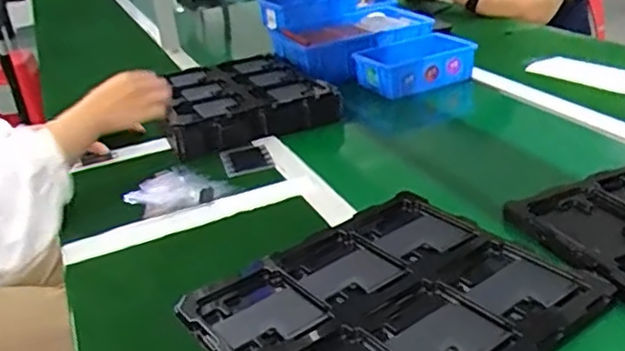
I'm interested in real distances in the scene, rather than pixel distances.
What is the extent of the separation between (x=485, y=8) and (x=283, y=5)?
1.740 ft

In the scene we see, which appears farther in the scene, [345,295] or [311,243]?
[311,243]

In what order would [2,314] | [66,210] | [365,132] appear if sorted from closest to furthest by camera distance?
[66,210] → [2,314] → [365,132]

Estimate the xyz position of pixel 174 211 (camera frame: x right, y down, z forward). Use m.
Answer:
(-0.176, 0.046, 0.822)

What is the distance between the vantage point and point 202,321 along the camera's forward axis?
0.619 metres

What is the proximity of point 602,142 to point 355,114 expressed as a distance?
928 mm

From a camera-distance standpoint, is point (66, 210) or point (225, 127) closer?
point (66, 210)

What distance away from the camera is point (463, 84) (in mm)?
1179

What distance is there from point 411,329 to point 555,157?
4.250 feet

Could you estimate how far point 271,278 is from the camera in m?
0.668

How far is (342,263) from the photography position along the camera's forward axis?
68.6 cm

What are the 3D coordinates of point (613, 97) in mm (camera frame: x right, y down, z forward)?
(519, -134, 1110)

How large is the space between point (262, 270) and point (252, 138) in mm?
379

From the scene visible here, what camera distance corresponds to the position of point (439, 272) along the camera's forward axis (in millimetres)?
642

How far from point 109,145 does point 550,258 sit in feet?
2.254

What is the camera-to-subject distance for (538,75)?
1.180 meters

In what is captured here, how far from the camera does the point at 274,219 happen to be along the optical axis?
2.657 ft

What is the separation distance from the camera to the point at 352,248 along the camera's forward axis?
707 mm

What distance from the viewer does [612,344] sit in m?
0.582

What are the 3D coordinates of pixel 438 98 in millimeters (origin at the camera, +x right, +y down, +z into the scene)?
(228, -139, 1163)

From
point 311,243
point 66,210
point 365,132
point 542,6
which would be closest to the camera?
point 311,243

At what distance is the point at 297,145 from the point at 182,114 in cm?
18.9

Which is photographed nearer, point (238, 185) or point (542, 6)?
point (238, 185)
